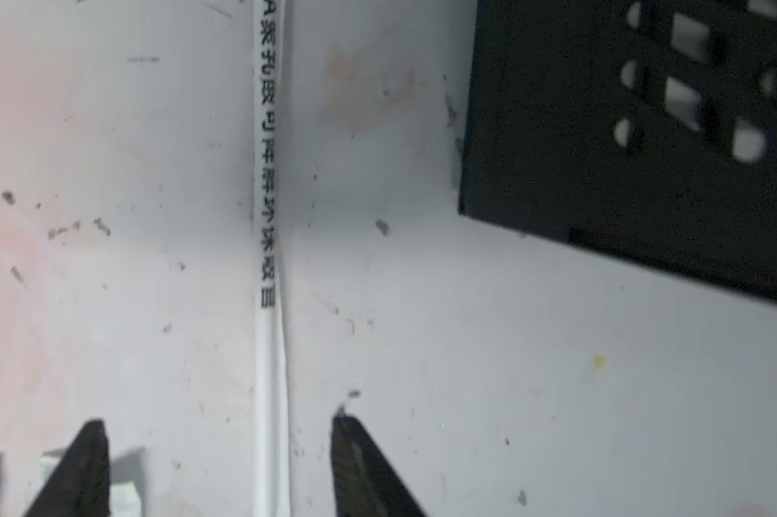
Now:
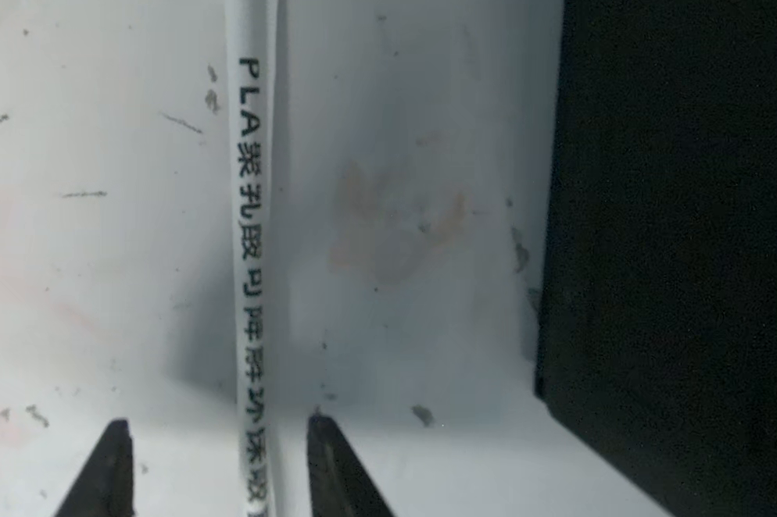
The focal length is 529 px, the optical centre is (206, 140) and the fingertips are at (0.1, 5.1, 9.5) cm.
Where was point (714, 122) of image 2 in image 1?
out of view
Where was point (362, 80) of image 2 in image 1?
out of view
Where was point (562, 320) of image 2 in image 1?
[476, 149]
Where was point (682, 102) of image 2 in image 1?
out of view
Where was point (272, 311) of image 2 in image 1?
[281, 143]
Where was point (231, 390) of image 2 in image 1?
[248, 205]
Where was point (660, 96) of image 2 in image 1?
out of view
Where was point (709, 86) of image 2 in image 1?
out of view
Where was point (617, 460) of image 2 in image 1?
[506, 221]
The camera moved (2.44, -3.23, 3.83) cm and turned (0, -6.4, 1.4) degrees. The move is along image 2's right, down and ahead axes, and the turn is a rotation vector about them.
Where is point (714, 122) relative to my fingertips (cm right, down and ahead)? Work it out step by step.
Match in image 1: out of view, so can't triangulate
Estimated depth: about 7.6 cm
Right of the camera = (x - centre x) * depth / focal length = (714 - 206) * 7.6 / 529 = 7.3 cm
Down from the camera = (y - centre y) * depth / focal length = (122 - 140) * 7.6 / 529 = -0.3 cm
Offset = (right, down, depth) - fingertips = (7.3, -0.3, 7.6) - (0.1, 5.1, 9.5) = (7.2, -5.4, -1.9) cm
Between the fingers? no
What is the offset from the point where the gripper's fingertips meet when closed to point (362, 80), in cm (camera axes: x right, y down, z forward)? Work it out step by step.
Match in image 1: out of view, so can't triangulate
Estimated depth: about 11.3 cm
Right of the camera = (x - centre x) * depth / focal length = (362 - 206) * 11.3 / 529 = 3.3 cm
Down from the camera = (y - centre y) * depth / focal length = (80 - 140) * 11.3 / 529 = -1.3 cm
Offset = (right, down, depth) - fingertips = (3.3, -1.3, 11.3) - (0.1, 5.1, 9.5) = (3.2, -6.4, 1.8) cm
Between the fingers? no
